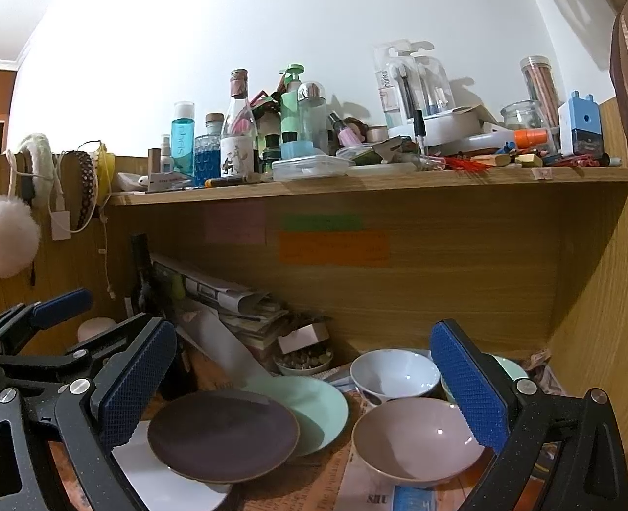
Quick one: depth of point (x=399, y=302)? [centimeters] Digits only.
51.2
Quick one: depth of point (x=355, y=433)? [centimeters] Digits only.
30.7
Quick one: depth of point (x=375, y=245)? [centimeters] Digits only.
50.8
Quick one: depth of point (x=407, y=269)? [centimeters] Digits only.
49.7
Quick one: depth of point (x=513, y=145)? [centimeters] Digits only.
23.1
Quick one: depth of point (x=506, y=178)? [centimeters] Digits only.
23.5
